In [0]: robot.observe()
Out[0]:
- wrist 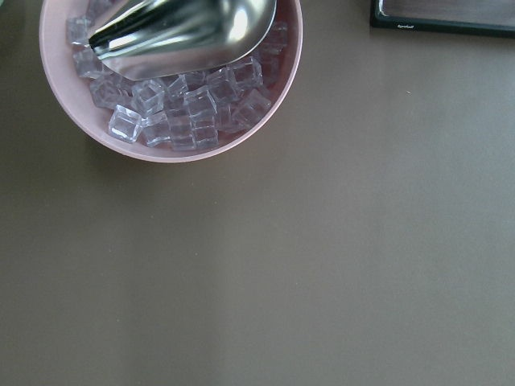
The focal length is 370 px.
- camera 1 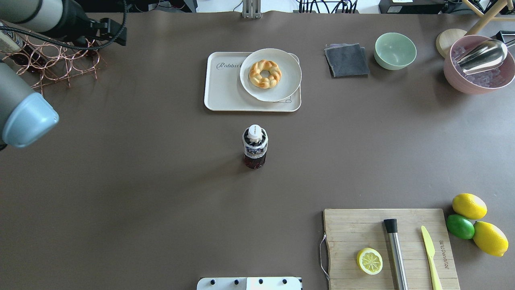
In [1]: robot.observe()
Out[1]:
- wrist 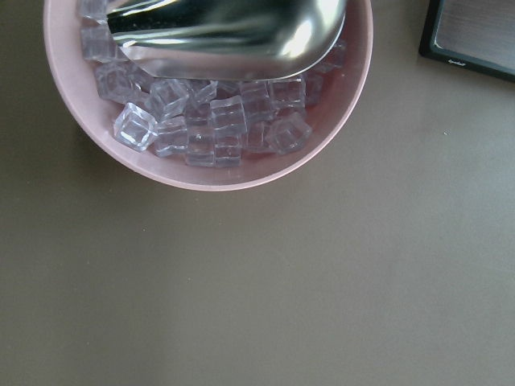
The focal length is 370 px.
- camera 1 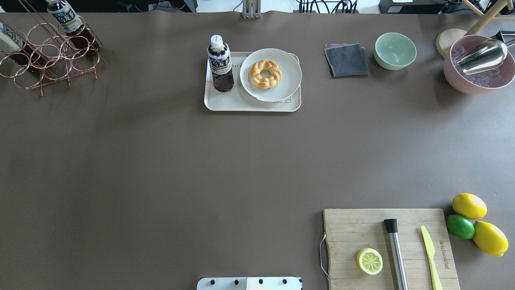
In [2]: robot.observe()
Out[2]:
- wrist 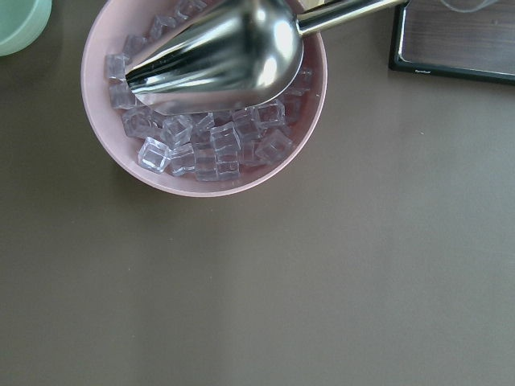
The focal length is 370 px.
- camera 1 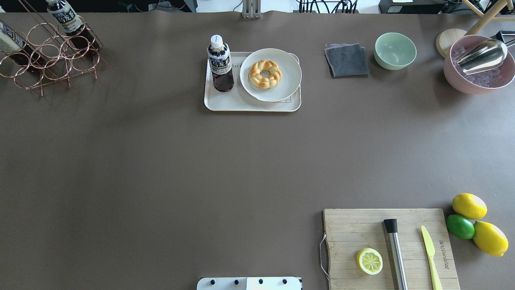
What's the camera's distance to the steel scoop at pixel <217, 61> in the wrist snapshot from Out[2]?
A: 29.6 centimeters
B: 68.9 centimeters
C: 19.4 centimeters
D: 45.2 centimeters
A
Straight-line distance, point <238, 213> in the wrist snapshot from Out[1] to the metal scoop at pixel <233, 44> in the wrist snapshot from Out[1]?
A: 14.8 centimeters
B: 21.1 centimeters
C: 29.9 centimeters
A
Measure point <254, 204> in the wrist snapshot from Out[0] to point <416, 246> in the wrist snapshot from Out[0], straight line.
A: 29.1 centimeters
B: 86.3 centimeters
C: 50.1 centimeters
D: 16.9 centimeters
D
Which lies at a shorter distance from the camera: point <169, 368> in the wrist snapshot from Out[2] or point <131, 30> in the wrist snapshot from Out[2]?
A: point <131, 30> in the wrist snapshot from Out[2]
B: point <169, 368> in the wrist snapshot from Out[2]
A
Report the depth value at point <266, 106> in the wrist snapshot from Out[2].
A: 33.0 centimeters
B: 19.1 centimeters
A
